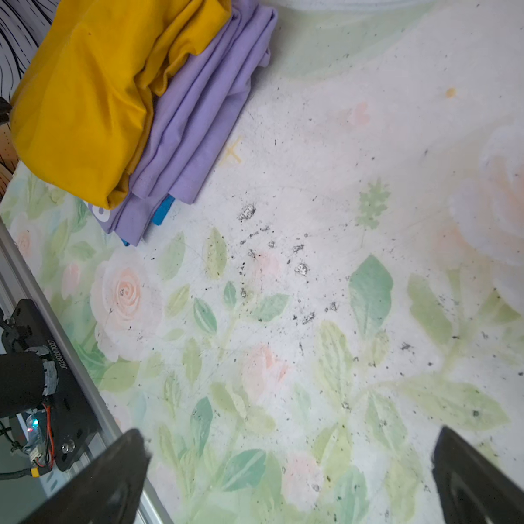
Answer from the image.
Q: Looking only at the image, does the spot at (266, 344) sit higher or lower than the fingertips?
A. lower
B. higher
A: B
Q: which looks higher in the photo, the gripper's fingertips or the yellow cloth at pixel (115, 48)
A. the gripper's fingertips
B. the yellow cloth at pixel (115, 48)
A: B
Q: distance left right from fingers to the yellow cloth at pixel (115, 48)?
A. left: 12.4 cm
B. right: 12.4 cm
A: A
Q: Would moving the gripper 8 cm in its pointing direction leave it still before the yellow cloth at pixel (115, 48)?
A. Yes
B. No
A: A
